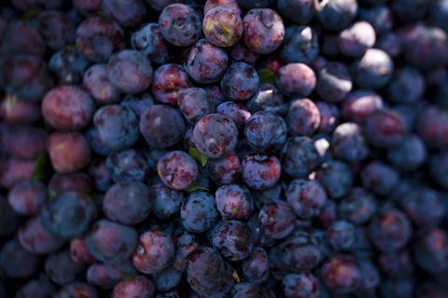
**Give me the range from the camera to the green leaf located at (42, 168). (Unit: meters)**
I'd estimate 0.471 m.

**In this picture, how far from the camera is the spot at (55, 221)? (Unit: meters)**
0.454 m or so.

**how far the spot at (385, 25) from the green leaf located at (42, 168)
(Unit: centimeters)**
approx 26.9 cm

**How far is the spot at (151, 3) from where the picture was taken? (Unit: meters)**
It's roughly 0.504 m from the lens.

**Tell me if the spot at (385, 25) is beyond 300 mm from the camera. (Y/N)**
Y

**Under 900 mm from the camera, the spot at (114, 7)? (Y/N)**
Y

